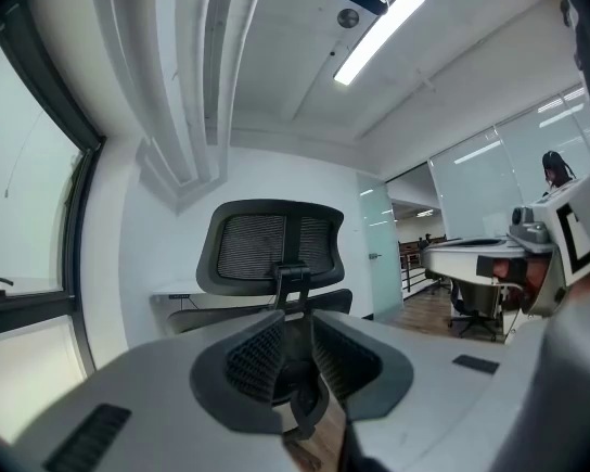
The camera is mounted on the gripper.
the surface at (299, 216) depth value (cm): 30
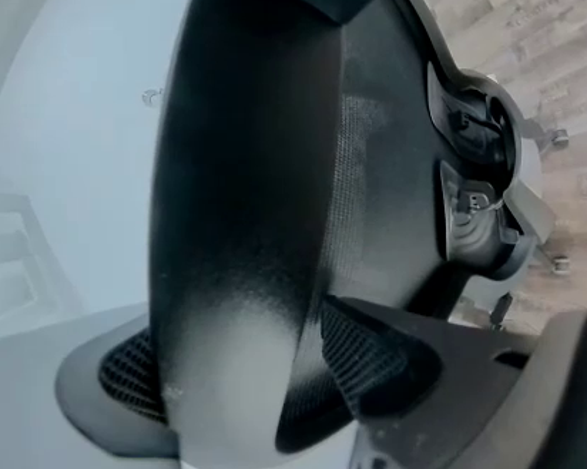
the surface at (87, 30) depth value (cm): 39
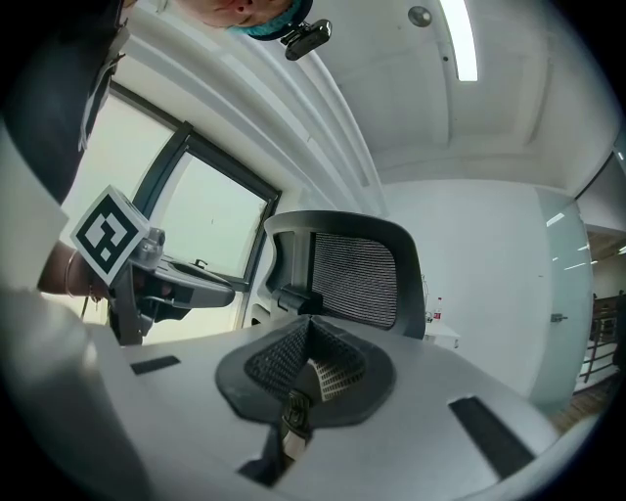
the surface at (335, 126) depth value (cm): 86
